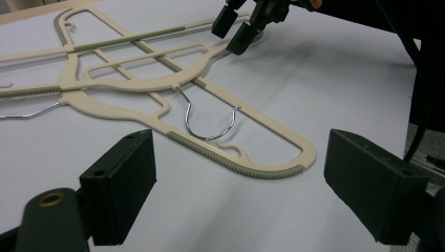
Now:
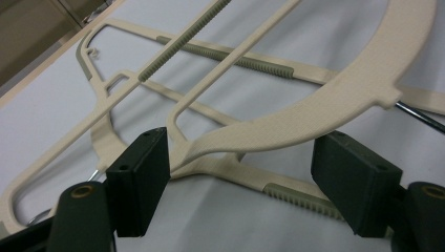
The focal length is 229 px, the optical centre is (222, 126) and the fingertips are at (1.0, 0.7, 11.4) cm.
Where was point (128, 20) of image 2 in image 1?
[107, 14]
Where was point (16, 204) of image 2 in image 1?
out of view
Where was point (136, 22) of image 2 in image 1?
[114, 19]
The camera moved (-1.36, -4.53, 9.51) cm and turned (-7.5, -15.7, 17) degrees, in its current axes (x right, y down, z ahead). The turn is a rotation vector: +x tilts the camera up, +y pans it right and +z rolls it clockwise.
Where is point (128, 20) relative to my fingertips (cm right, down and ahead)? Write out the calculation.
Match in image 1: (107, 14)
Lens distortion: small
Corrected for the turn = (107, 14) rotated by (7.5, 15.7, -17) degrees = (143, 19)
Parallax in x = 143 - 128 = 15 px
Pixels from centre = 143 - 222 = -79 px
Depth = (focal length * move right - pixels from centre * move ahead) / parallax = (229 * (-1.36) - (-79) * 9.51) / 15 = (-311.44 - (-751.29)) / 15 = 439.85 / 15 = 29.3 cm
Right of the camera ≈ -12.2 cm
Down from the camera ≈ -13.7 cm
From the fingertips = (right, down, depth) - fingertips = (-12.2, -13.7, 29.3) - (1.0, 0.7, 11.4) = (-13.2, -14.4, 17.9) cm
Would closing now pinch that exact spot? no
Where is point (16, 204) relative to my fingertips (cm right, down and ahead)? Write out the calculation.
Match in image 1: out of view, so can't triangulate
Depth ≈ 16.4 cm
Right of the camera ≈ -15.0 cm
Down from the camera ≈ 5.7 cm
From the fingertips = (right, down, depth) - fingertips = (-15.0, 5.7, 16.4) - (1.0, 0.7, 11.4) = (-16.0, 5.0, 5.0) cm
Would closing now pinch that exact spot? no
